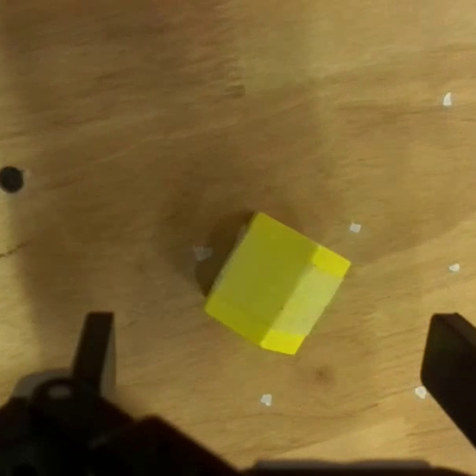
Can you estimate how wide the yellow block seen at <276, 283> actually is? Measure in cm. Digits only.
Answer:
3.8
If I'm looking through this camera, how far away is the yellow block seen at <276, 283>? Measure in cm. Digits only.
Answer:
19.9
